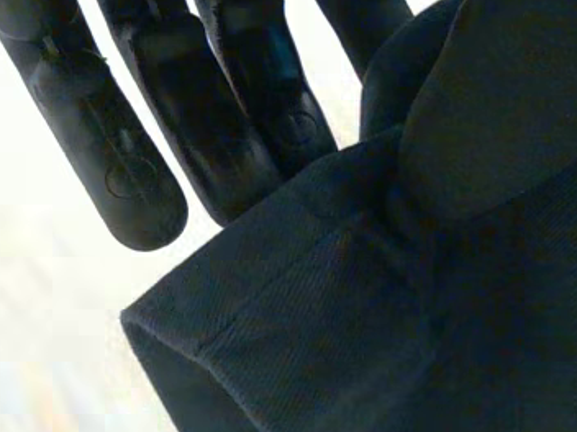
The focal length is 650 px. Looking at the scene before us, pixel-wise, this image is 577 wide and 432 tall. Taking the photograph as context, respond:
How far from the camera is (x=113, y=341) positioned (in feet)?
1.797

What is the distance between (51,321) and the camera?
56.0 centimetres

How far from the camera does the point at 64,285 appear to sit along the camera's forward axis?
57.2 cm

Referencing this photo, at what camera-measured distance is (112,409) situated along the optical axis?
52.3 centimetres

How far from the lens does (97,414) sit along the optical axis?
522 mm
